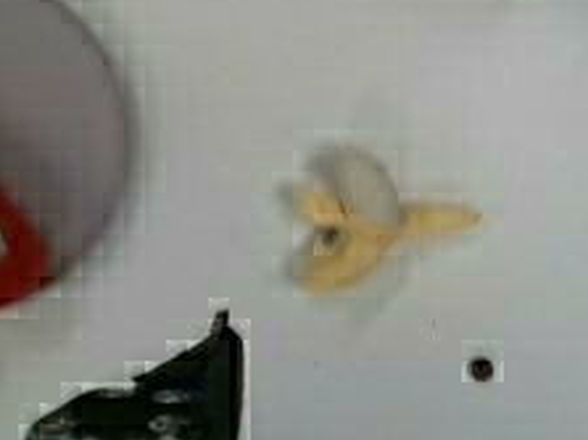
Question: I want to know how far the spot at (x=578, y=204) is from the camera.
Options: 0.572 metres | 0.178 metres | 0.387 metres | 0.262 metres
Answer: 0.572 metres

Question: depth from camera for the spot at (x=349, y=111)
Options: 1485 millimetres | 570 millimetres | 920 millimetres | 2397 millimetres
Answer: 570 millimetres

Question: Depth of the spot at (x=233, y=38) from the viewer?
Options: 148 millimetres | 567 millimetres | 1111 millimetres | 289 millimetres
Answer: 567 millimetres

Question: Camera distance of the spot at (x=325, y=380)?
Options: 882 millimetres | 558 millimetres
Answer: 558 millimetres

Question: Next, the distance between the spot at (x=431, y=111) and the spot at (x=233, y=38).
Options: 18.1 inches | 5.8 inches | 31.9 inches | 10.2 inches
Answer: 5.8 inches

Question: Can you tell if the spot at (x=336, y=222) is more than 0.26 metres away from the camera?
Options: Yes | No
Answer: Yes

